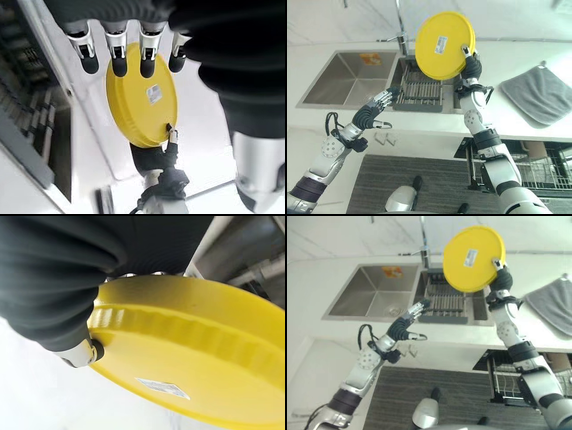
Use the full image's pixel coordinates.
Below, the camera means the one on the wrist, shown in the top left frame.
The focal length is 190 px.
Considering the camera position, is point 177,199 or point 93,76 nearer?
point 177,199

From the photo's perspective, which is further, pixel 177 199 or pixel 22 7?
pixel 22 7

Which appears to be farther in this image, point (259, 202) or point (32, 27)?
point (32, 27)

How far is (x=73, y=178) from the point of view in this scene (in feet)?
1.318

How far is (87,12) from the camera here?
7.9cm

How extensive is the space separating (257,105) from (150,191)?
1.028 feet

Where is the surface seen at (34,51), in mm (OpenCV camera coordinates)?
(-254, -132, 472)

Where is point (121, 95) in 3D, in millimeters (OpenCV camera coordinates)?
(-35, -18, 317)

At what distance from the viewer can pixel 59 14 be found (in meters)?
0.082

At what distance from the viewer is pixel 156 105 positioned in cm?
39.2

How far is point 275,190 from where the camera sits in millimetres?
82

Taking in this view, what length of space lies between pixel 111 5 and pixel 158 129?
1.056ft

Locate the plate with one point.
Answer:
(141, 96)

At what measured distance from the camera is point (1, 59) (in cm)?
43.5

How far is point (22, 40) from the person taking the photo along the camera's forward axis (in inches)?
17.85

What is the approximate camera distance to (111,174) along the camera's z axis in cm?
105.3

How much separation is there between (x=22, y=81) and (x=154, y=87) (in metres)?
0.320

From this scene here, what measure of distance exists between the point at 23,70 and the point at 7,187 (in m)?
0.369
